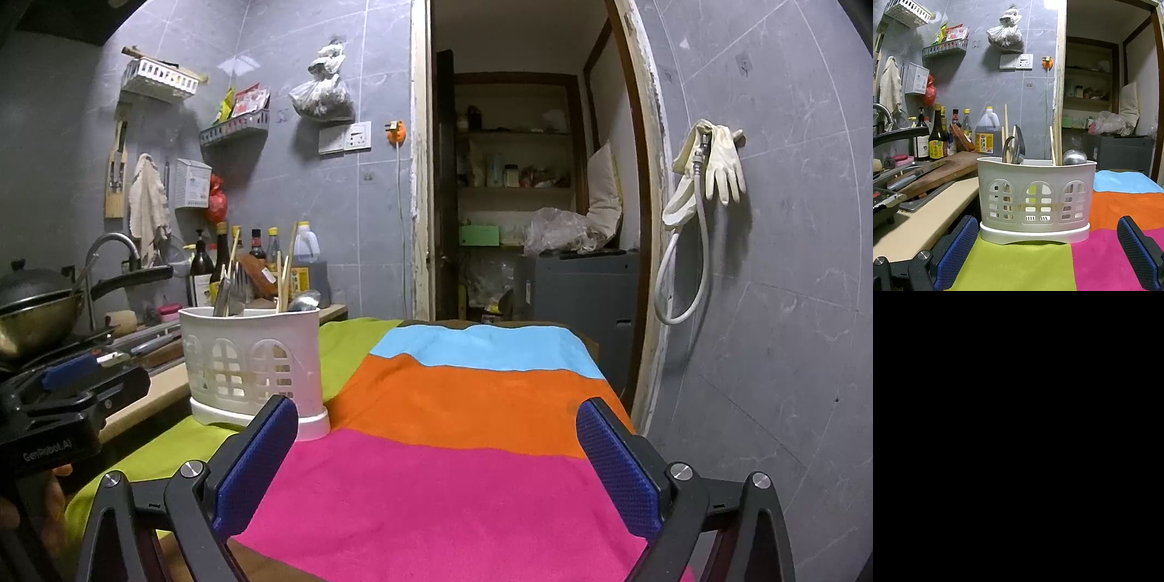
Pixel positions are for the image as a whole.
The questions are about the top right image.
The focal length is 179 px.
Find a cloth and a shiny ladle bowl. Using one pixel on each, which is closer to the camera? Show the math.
Cloth: at (1015, 285), depth ~ 17.6 cm
Shiny ladle bowl: at (1074, 157), depth ~ 30.9 cm
Comparison: 17.6 < 30.9
Closer to the camera: cloth
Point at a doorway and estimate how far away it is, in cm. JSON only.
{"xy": [1108, 81], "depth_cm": 200.2}
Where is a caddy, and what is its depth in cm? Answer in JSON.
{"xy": [1036, 198], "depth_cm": 24.7}
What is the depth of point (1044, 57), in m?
0.786
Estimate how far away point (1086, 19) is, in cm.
158.9
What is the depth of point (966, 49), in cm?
76.5
